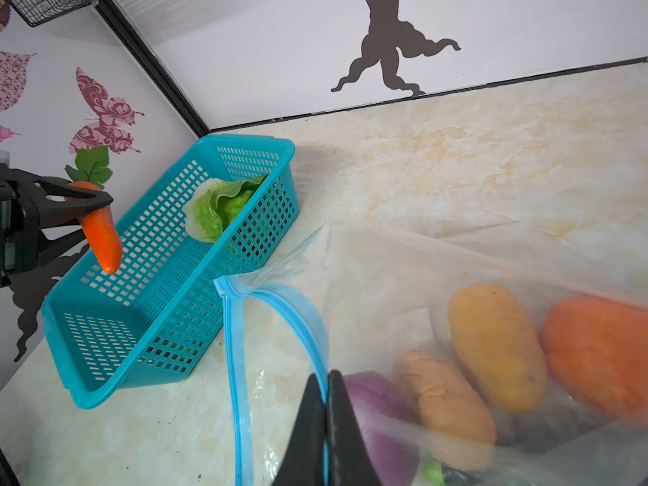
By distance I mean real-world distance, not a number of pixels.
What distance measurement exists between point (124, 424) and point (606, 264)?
553mm

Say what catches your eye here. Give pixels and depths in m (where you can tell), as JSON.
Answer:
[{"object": "crinkly clear zip-top bag", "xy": [410, 269]}, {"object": "teal perforated plastic basket", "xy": [73, 378], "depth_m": 0.276}]

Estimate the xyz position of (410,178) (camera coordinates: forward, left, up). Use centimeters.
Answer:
(39.3, -12.5, 8.9)

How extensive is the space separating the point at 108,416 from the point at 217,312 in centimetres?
20.0

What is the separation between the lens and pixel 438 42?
453 millimetres

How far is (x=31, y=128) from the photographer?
1.752 feet

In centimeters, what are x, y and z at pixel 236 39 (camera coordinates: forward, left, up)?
(57.6, 19.0, 41.6)

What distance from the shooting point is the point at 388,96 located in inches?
21.64

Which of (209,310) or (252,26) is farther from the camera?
(252,26)

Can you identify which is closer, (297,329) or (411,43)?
(297,329)

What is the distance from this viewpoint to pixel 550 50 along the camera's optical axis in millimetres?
404

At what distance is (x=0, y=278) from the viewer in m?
0.250

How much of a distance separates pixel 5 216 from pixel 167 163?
1.973 feet

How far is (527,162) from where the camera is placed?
33.1cm

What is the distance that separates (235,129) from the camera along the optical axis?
764 millimetres

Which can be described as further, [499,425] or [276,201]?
[276,201]

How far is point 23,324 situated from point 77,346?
0.402 m

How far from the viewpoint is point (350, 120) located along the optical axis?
53.5 cm
